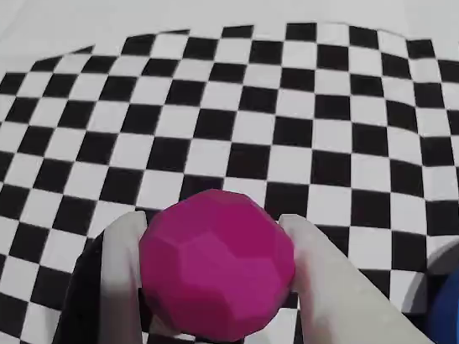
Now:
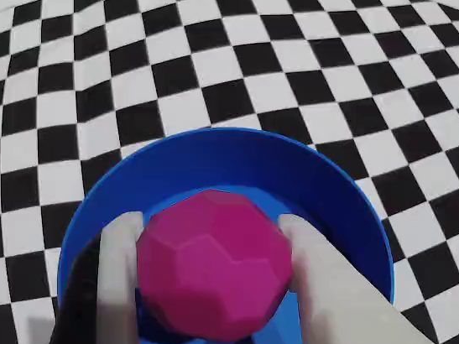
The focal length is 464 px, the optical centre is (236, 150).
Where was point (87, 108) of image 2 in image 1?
[430, 155]
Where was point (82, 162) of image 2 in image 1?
[427, 202]
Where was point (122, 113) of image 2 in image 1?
out of view
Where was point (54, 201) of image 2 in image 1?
[403, 229]
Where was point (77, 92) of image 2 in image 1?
[421, 137]
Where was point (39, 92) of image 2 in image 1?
[388, 124]
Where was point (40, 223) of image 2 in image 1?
[390, 245]
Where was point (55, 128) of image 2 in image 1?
[405, 164]
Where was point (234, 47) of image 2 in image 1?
out of view
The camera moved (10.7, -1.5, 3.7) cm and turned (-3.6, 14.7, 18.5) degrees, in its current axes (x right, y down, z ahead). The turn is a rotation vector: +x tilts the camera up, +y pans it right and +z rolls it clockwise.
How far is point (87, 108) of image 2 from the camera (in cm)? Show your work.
Match in image 1: (430, 155)
Lens distortion: too large to triangulate
Depth ≈ 20.6 cm
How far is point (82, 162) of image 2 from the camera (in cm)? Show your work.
Match in image 1: (427, 202)
Lens distortion: too large to triangulate
Depth ≈ 19.2 cm
